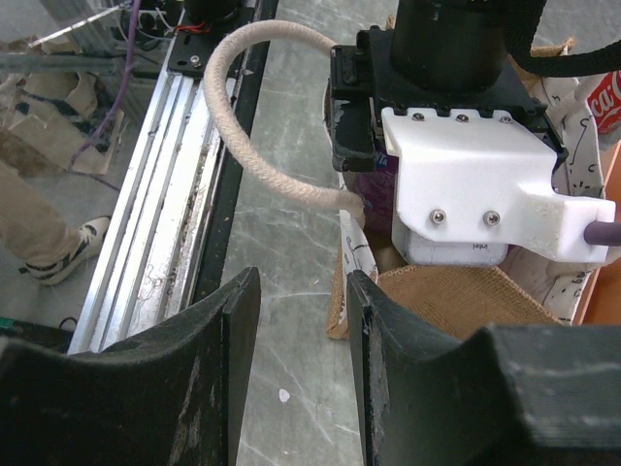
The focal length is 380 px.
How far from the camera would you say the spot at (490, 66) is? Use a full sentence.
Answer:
From where the picture was taken, the spot at (490, 66) is about 17.0 centimeters away.
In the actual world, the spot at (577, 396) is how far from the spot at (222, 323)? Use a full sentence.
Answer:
The distance of the spot at (577, 396) from the spot at (222, 323) is about 7.3 centimeters.
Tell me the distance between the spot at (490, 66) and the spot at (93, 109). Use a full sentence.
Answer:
The spot at (490, 66) and the spot at (93, 109) are 129.0 centimeters apart.
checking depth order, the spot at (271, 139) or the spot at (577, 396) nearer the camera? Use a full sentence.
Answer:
Of the spot at (271, 139) and the spot at (577, 396), the one in front from the camera's view is the spot at (577, 396).
